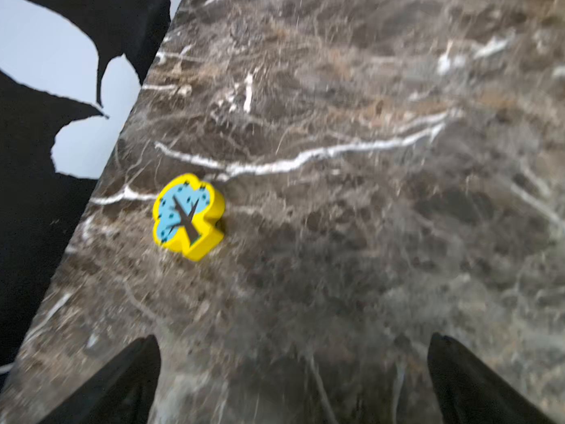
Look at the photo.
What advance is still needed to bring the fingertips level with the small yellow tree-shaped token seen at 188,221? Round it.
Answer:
9 cm
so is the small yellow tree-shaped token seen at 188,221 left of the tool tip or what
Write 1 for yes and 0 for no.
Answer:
1
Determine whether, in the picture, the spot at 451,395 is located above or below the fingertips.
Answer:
below
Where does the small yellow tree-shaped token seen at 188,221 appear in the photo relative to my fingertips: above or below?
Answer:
above
